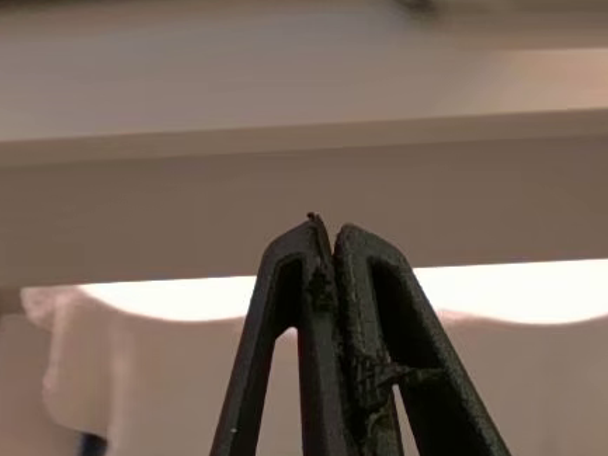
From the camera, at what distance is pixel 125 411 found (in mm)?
709

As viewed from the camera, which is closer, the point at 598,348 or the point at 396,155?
the point at 396,155

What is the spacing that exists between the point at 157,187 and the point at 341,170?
0.282ft

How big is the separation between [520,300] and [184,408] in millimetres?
269

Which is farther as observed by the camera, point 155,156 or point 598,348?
point 598,348

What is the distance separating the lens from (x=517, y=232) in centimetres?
46.2

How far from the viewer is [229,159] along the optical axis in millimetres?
420

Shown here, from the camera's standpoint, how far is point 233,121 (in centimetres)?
41.2

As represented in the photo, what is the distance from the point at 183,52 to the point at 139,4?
50 millimetres

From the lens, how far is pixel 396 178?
0.433m

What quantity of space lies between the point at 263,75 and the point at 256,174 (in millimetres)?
48

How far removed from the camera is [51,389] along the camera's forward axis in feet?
2.454

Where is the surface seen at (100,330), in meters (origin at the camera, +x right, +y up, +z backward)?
(-0.157, -0.079, -0.691)

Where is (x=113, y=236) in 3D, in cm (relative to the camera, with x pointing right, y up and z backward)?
(-9.5, -0.5, -44.9)

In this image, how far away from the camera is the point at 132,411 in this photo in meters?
0.707

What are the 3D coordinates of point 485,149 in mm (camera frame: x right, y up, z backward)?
(82, 35, -424)

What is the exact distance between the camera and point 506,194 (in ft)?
1.452

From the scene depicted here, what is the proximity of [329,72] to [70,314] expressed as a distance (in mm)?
353

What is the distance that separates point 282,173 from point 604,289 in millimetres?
353

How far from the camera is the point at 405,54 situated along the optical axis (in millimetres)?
445
